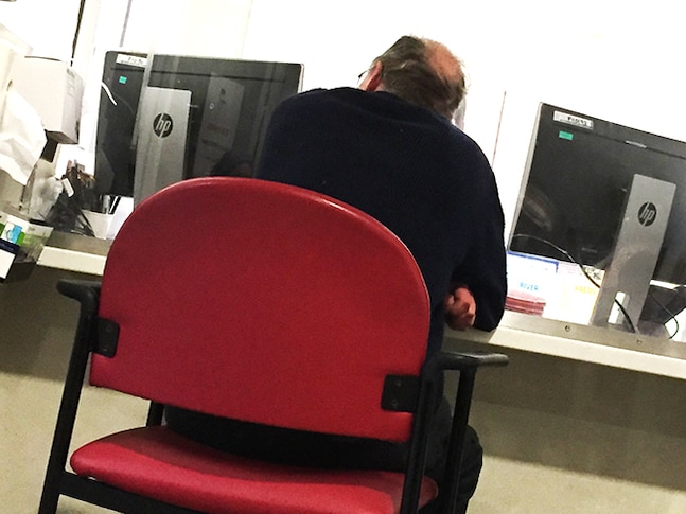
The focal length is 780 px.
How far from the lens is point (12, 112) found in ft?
5.08

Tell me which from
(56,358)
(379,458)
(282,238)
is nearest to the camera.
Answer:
(282,238)

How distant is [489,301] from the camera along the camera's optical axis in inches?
55.8

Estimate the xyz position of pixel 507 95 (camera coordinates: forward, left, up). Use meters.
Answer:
(3.36, -0.71, 0.69)

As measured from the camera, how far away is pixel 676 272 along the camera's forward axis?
6.62ft

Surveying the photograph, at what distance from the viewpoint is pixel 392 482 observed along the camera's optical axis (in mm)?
1096

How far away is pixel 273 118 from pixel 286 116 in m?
0.06

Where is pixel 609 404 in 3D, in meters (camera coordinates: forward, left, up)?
(1.92, -0.65, -0.36)

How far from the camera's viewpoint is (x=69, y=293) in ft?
3.57

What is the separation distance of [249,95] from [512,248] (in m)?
0.76

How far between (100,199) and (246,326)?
1161 mm

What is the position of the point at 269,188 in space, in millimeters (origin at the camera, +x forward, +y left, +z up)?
(936, 88, 83)

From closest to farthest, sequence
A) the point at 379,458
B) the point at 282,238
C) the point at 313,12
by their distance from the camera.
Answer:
the point at 282,238, the point at 379,458, the point at 313,12

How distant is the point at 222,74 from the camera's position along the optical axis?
1979 mm

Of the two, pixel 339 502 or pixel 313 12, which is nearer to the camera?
pixel 339 502

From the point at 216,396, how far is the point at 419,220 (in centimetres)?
42

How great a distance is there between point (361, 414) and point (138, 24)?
167 centimetres

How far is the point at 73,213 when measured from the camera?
1.86m

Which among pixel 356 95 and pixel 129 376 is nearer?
pixel 129 376

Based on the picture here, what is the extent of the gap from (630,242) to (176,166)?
1.17 meters

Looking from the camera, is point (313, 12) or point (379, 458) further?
point (313, 12)

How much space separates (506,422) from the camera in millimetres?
1897

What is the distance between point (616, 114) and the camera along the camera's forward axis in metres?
3.45
